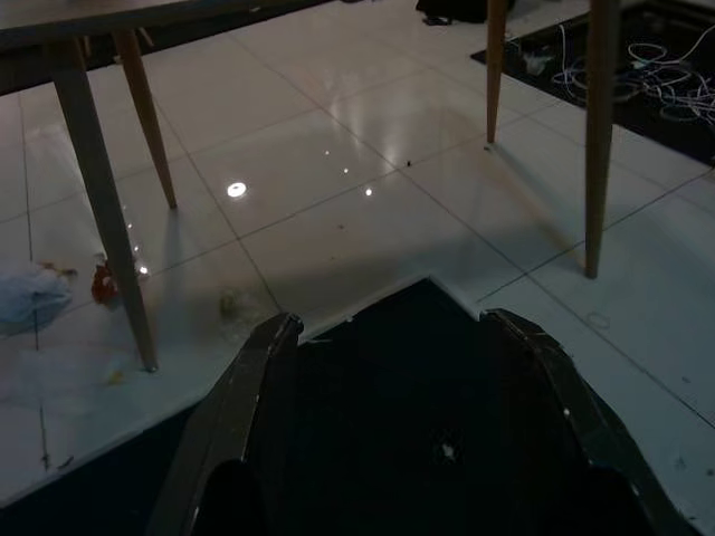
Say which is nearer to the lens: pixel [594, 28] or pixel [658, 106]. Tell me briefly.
Pixel [594, 28], it seems.
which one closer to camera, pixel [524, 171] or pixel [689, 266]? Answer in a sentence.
Pixel [689, 266] is closer to the camera.
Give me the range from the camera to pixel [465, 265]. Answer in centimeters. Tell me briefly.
109.7 centimeters from the camera.
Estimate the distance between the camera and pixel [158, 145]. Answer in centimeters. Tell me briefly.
116.6 centimeters from the camera.
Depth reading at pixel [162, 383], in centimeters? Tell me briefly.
Close to 93.0 centimeters.
